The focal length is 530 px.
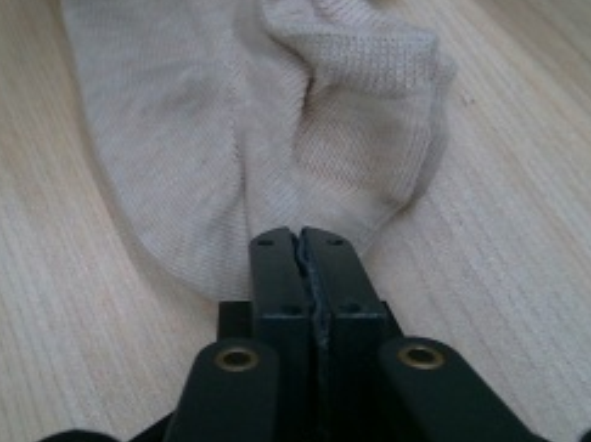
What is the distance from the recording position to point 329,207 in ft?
0.343

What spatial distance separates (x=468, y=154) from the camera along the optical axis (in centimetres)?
12.5

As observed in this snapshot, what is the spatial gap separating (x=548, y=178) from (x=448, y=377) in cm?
8.3

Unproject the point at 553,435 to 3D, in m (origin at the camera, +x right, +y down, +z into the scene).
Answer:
(0.050, 0.042, 0.105)

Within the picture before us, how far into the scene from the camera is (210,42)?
0.132 m

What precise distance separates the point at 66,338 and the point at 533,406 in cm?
9.6

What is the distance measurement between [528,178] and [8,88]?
12.7cm

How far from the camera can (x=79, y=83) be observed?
0.422 ft

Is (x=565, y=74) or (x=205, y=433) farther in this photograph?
(x=565, y=74)

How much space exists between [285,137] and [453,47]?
0.183ft

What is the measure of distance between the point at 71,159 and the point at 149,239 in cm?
3.0

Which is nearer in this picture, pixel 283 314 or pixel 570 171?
pixel 283 314

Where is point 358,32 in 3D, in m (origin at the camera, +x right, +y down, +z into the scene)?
(0.012, -0.036, 0.104)

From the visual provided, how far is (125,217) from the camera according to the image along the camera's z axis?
0.384 feet

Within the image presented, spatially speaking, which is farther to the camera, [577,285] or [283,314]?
[577,285]

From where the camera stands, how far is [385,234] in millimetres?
115

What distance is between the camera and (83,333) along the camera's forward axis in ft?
0.355

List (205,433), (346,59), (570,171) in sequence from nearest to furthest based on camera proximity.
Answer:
(205,433) < (346,59) < (570,171)

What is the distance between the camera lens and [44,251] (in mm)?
114

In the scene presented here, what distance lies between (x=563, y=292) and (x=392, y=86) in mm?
56

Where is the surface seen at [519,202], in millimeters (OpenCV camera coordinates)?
(49, -4, 121)

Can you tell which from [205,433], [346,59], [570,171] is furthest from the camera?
[570,171]

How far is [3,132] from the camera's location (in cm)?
12.4
